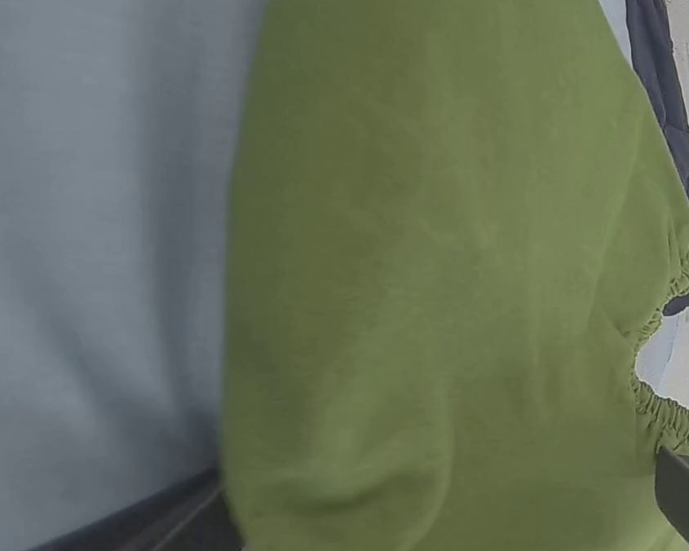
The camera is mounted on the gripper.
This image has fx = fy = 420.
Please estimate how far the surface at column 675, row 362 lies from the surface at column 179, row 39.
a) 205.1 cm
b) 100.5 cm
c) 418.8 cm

b) 100.5 cm

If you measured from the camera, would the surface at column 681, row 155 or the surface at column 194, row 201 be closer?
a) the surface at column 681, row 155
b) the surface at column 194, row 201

b) the surface at column 194, row 201

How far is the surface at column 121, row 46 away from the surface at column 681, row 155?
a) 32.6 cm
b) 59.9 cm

b) 59.9 cm

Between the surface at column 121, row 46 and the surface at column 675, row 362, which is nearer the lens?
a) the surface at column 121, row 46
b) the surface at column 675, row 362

a) the surface at column 121, row 46

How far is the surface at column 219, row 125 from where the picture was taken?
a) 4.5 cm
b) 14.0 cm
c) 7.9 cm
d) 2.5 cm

c) 7.9 cm

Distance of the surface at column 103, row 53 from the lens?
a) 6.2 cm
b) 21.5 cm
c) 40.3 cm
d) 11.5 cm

a) 6.2 cm

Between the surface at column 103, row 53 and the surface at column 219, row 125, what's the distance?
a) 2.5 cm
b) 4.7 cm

a) 2.5 cm

